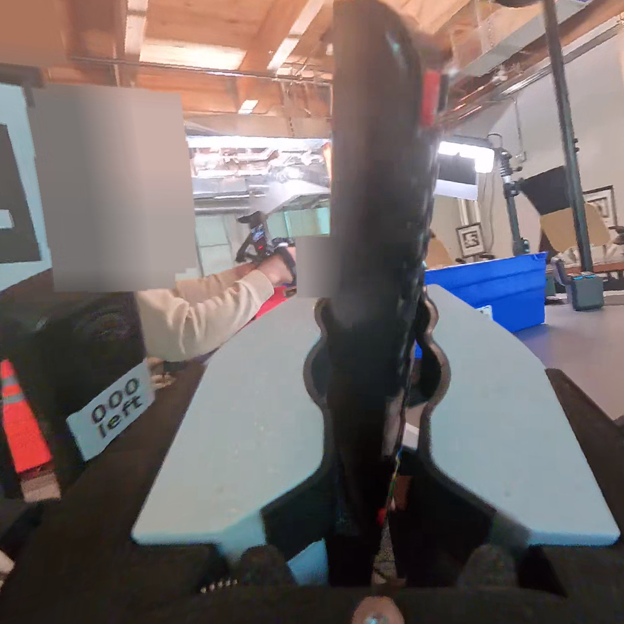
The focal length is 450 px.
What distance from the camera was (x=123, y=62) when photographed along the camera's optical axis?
163.70 inches

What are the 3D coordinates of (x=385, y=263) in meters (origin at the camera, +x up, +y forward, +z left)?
(0.011, 0.099, -0.018)

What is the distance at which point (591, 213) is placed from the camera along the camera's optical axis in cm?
195.7

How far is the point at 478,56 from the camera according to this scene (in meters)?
3.88

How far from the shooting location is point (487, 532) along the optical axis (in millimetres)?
63

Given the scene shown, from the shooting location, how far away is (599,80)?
14.505ft

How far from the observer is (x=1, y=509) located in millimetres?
290

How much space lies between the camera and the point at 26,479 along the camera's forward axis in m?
2.91

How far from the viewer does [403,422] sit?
125mm

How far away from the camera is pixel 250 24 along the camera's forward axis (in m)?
4.48

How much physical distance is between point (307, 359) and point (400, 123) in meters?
0.05

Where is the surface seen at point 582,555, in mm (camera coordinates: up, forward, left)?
(-33, 55, -38)

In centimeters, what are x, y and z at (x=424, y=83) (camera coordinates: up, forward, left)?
(4.4, 8.4, -2.3)
